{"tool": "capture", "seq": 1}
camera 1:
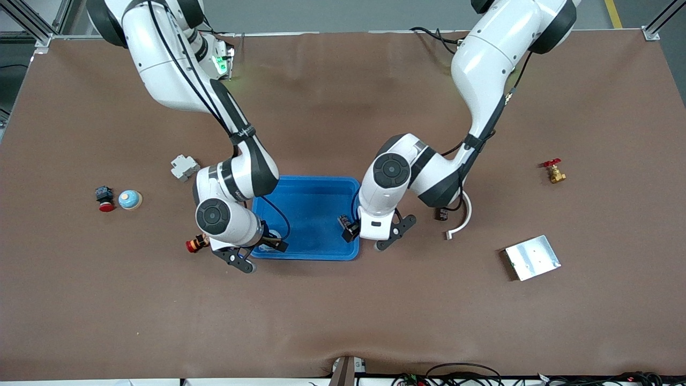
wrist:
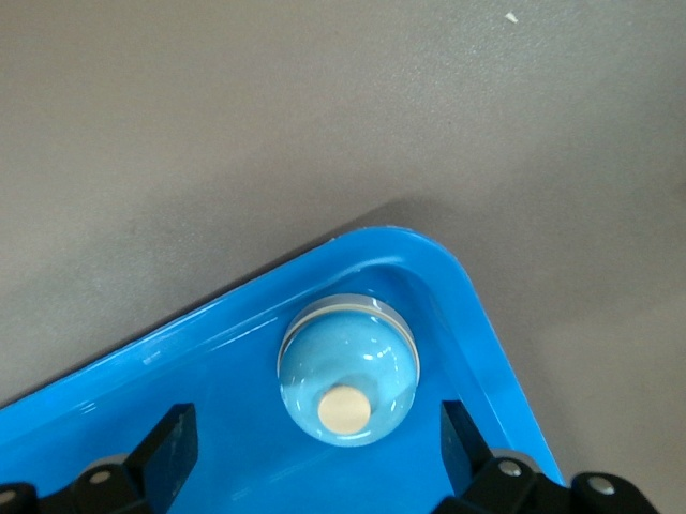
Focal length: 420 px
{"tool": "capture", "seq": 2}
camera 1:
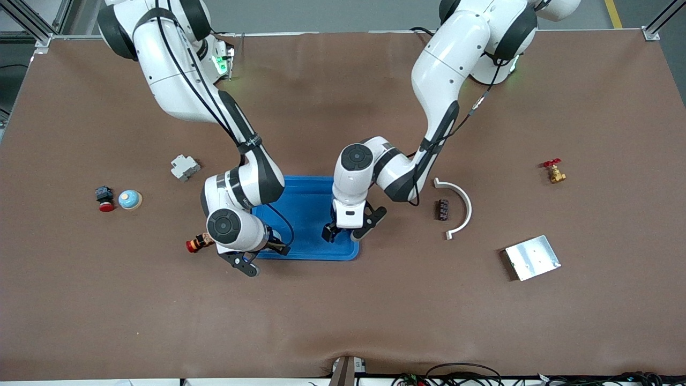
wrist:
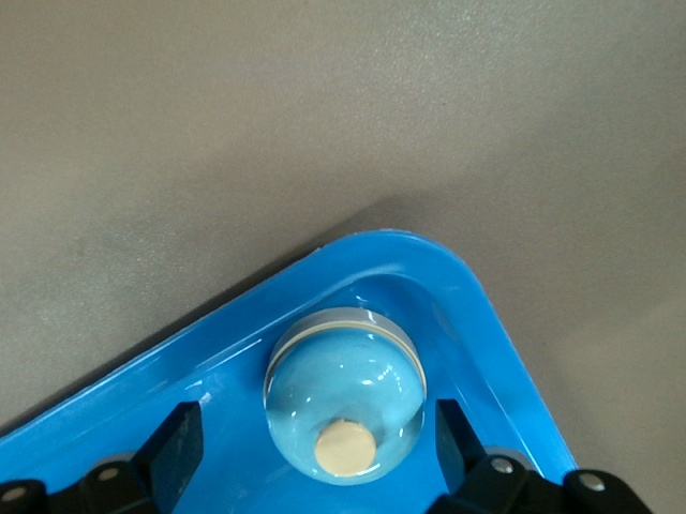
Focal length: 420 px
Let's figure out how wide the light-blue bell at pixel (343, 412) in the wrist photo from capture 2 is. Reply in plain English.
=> For the light-blue bell at pixel (343, 412) in the wrist photo from capture 2, the width is 5.9 centimetres.
